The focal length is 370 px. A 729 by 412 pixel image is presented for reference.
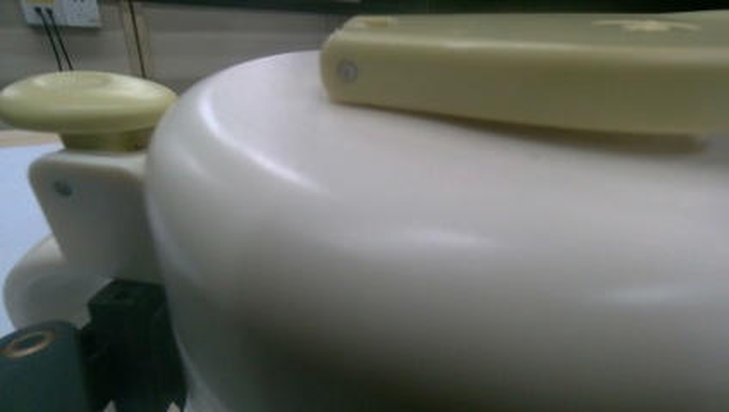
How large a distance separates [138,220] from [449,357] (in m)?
0.061

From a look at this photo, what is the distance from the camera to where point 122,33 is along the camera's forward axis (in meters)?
1.180

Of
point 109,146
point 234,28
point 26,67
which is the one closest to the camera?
point 109,146

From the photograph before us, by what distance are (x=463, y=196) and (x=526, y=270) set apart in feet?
0.042

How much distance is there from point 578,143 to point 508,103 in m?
0.013

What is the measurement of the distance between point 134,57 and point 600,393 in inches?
59.73

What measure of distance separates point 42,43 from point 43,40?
11mm

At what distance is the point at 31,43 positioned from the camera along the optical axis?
41.26 inches

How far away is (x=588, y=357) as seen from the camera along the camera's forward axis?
1.67 inches

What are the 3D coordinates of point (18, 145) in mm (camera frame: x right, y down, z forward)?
(-317, -56, 339)

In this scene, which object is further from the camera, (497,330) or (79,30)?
(79,30)

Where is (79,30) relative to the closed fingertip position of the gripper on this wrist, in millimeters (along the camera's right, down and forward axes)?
(-859, -534, 991)

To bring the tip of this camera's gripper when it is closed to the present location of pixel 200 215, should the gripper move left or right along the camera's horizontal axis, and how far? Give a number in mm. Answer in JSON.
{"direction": "left", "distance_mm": 34}

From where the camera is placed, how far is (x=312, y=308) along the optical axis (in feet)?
0.159

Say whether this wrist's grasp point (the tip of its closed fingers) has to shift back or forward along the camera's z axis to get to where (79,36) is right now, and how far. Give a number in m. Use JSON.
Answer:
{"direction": "forward", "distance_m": 0.999}

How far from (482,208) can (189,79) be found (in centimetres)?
155.2

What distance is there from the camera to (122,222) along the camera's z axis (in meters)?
0.072

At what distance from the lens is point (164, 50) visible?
1.277 m

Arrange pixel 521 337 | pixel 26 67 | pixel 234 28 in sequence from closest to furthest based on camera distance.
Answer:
pixel 521 337
pixel 26 67
pixel 234 28

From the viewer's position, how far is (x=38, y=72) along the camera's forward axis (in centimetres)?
108.4

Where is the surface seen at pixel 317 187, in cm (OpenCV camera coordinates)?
(-0.7, -0.3, 5.3)

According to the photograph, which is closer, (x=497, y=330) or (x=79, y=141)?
(x=497, y=330)

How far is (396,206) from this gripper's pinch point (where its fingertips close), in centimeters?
6.3

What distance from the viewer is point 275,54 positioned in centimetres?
151.6

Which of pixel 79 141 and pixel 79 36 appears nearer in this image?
pixel 79 141

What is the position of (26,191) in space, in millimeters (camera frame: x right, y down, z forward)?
(-226, -10, 248)

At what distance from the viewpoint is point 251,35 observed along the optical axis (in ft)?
4.683
